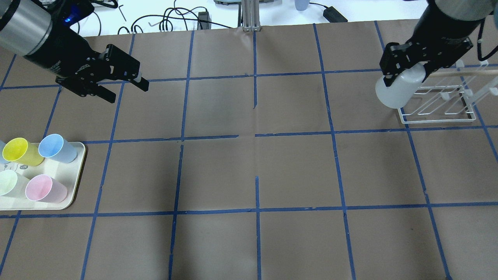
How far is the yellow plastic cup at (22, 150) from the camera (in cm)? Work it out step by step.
Opposite edges: (4, 147), (39, 154)
Real span ≈ 11.5 cm
Span in pixels = √((39 - 4)² + (154 - 147)²) = 36 px
Focal length ≈ 270 px
Depth = focal length × real span / span in pixels = 270 × 11.5 / 36 = 86.2 cm
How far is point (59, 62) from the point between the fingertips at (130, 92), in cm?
14.3
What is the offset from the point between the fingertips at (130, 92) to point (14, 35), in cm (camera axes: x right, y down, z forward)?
-7.3, -4.4, -18.1
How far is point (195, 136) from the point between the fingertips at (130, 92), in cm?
37.1
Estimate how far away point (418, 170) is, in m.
0.807
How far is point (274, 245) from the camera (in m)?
0.742
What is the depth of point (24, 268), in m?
0.753
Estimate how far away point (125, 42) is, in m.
1.089
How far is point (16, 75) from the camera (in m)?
1.048
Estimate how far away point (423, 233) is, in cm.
73.9
